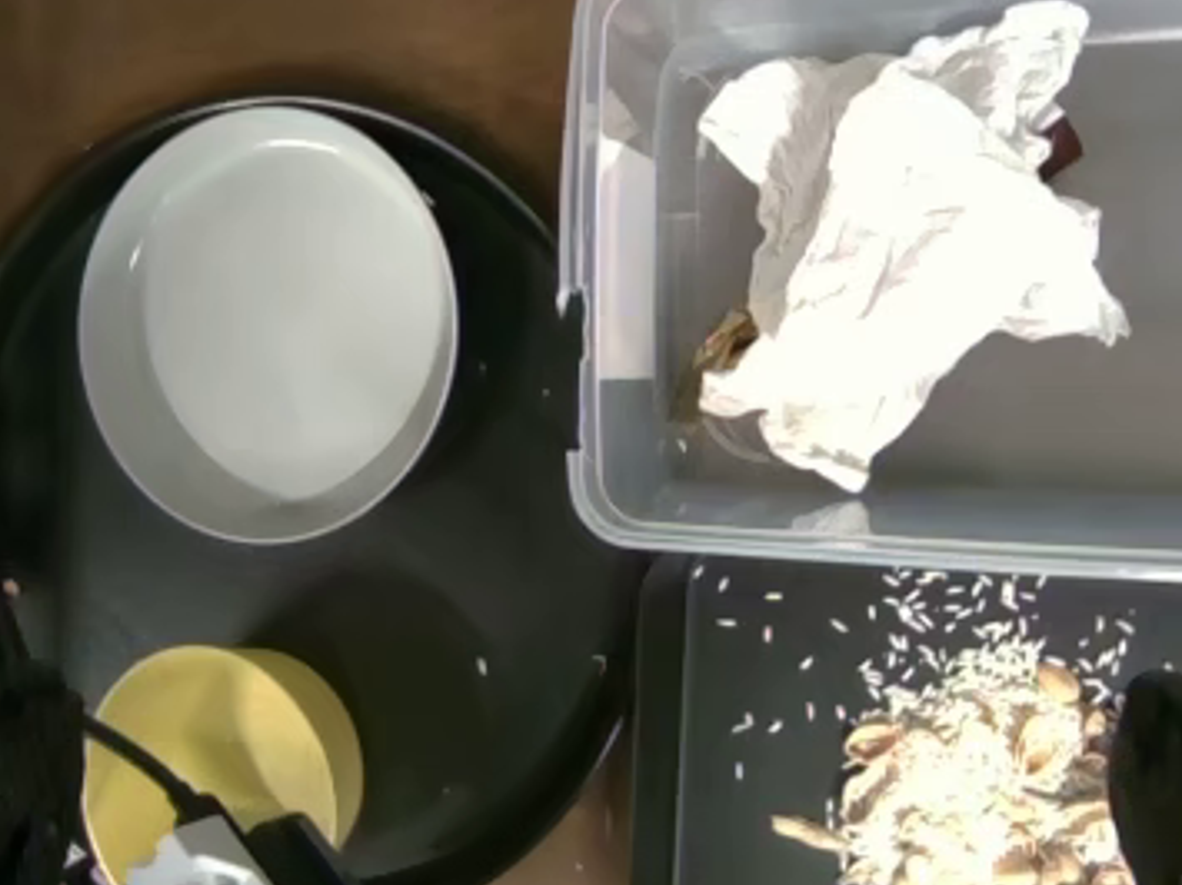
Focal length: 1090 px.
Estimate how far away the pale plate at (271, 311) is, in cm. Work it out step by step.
Actual span ≈ 18.8 cm
Edge pixels: (266, 108), (266, 540)
Span in pixels = 540 - 108 = 432 px
Depth = focal length × actual span / span in pixels = 1090 × 18.8 / 432 = 47.4 cm
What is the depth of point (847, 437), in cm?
37.8
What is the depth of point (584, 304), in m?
0.344
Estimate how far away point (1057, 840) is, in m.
0.381
